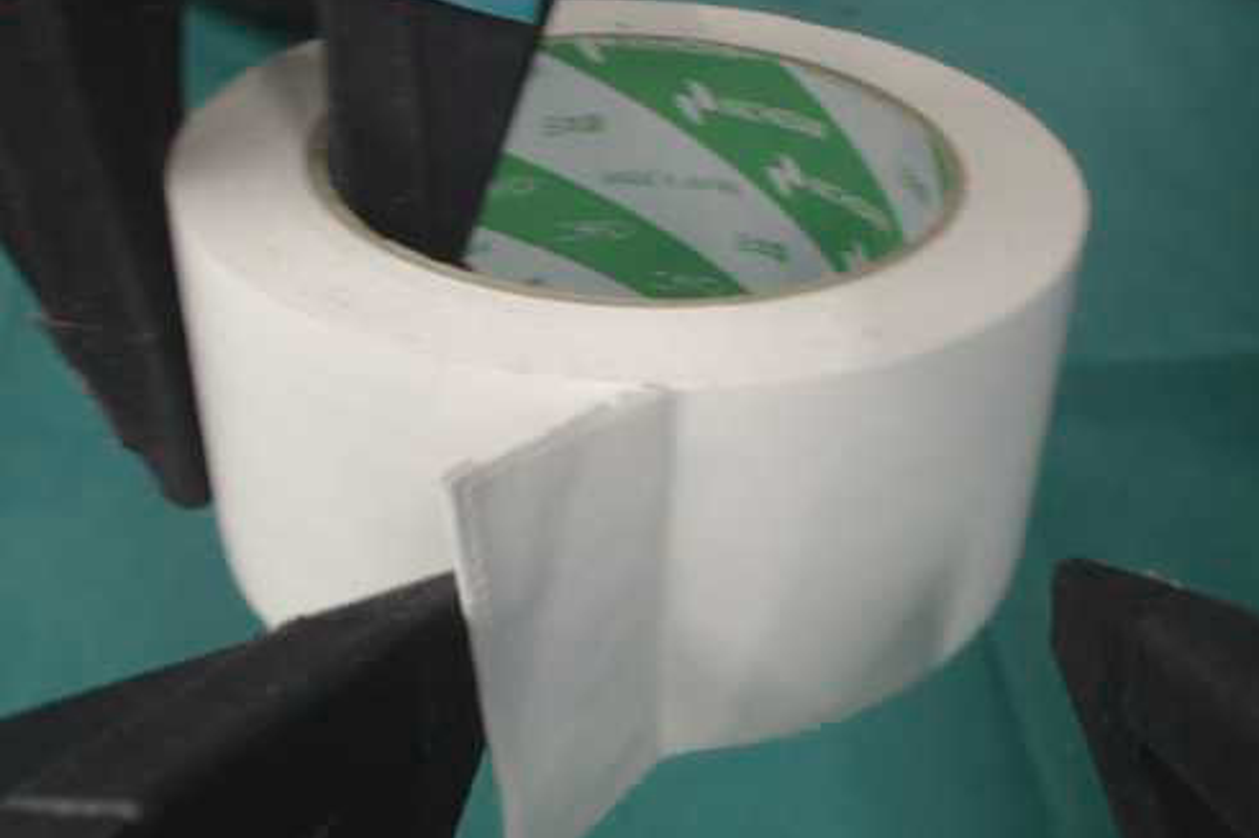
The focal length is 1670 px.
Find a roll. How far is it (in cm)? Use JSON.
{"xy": [721, 511], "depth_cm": 15.8}
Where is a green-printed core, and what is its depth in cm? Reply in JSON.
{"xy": [685, 170], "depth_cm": 23.4}
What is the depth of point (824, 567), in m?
0.167
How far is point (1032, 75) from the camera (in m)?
0.575
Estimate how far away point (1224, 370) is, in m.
0.462
